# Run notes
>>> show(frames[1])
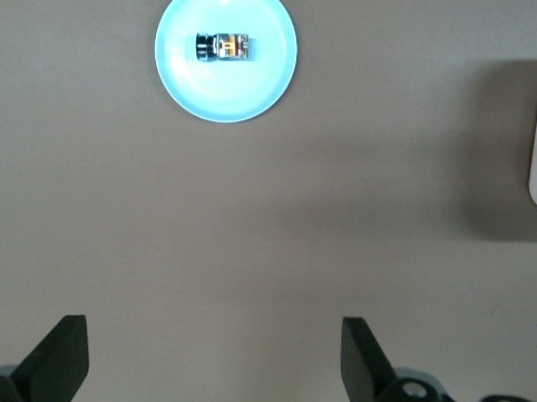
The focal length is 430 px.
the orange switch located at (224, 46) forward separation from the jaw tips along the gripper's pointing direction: 39.8cm
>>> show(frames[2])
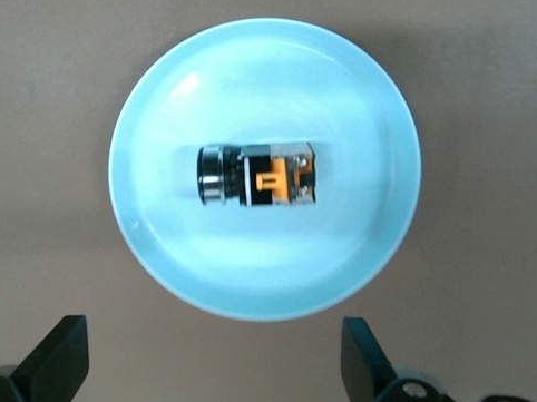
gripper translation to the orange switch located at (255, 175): Right: 1.8cm, then up: 5.7cm, then forward: 7.9cm
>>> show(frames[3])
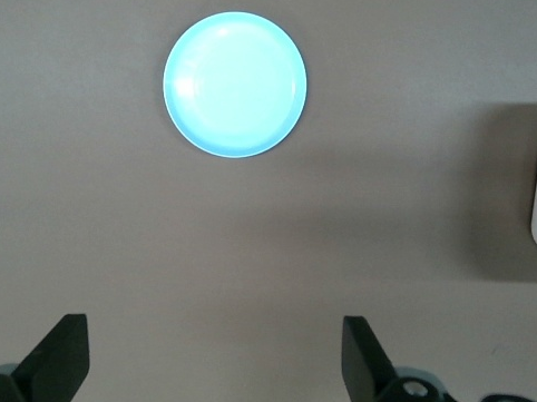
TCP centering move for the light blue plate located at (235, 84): Right: 0.1cm, then up: 14.9cm
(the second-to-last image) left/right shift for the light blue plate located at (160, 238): Left: 4.2cm
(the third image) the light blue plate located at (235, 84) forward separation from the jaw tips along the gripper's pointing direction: 42.0cm
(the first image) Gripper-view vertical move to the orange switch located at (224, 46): Up
